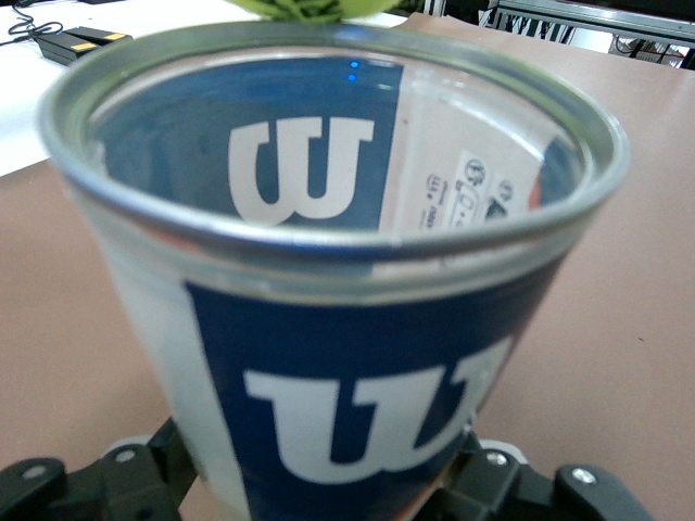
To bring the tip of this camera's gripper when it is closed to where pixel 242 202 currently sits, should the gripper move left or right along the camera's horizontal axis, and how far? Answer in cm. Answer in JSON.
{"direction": "left", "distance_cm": 3.0}

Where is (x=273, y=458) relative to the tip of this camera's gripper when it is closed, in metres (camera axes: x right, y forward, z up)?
(-0.007, -0.072, 0.020)

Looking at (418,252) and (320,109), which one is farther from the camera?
(320,109)

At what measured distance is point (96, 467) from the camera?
108mm

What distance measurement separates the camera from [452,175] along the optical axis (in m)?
0.15

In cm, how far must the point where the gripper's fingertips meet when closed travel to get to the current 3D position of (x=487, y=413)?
13.7

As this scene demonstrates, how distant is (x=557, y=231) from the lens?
0.08m

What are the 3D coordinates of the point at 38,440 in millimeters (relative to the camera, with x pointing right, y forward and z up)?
(-167, 223, -94)

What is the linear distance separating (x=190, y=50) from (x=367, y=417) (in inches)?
4.63

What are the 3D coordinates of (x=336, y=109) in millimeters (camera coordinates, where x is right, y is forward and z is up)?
(-5, 151, 56)

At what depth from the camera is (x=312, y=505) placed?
9.9 cm

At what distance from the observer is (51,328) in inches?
10.91

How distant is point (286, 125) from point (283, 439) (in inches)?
4.24

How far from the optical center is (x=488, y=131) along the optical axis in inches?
5.27

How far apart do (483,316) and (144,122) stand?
10.5 centimetres

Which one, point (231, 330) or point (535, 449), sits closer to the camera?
point (231, 330)

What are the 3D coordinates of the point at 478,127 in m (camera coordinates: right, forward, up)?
(0.041, 0.136, 0.045)

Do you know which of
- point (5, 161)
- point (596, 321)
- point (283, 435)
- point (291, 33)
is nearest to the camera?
point (283, 435)

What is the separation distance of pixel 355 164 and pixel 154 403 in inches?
7.31

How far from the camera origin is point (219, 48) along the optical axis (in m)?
0.13

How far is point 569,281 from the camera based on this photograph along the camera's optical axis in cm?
35.3

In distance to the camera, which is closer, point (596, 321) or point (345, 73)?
point (345, 73)

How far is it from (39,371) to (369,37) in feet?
0.87

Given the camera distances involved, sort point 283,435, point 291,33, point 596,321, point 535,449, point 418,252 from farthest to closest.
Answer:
point 596,321 → point 535,449 → point 291,33 → point 283,435 → point 418,252

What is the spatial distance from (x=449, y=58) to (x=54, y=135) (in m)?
0.11

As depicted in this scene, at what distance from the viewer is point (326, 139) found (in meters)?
0.16

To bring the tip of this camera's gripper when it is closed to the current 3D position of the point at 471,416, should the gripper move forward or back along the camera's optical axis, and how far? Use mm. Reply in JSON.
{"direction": "back", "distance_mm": 57}
